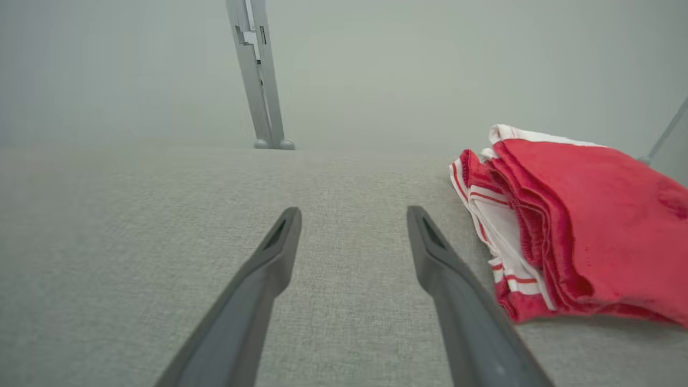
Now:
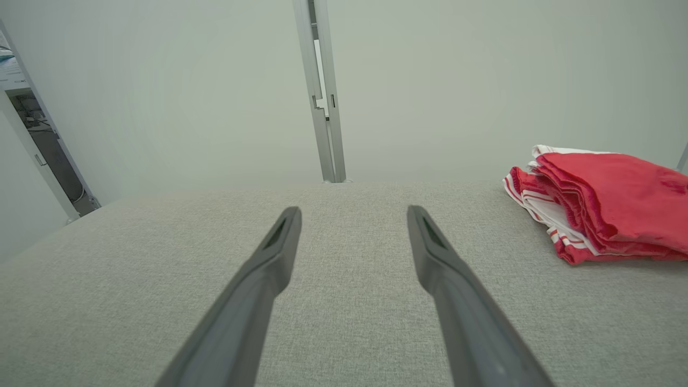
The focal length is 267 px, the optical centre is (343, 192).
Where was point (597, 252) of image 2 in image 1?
[554, 307]
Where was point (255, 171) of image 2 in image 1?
[172, 122]
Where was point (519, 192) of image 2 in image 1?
[467, 186]
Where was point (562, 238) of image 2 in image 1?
[507, 278]
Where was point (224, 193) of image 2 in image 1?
[89, 157]
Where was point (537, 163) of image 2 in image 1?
[494, 153]
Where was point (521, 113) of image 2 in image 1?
[491, 75]
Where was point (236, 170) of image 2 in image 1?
[148, 119]
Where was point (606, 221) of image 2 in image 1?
[578, 270]
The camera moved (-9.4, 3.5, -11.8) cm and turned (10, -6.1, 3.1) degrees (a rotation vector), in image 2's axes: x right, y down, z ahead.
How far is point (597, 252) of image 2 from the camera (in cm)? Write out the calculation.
Same point in image 1: (554, 307)
Lens distortion: too large to triangulate
Depth by eye: about 26.0 cm
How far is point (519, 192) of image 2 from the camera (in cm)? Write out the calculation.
Same point in image 1: (467, 186)
Lens distortion: small
With the camera's turn undone = (467, 186) rotated by (-10, 6.1, -3.1) degrees = (506, 226)
Parallax in y = 226 - 192 = 34 px
Pixels from centre = 226 - 192 = 34 px
Depth = (focal length * move down - pixels from centre * move ahead) / parallax = (267 * 3.5 - 34 * (-11.8)) / 34 = (934.5 - (-401.2)) / 34 = 1335.7 / 34 = 39.3 cm
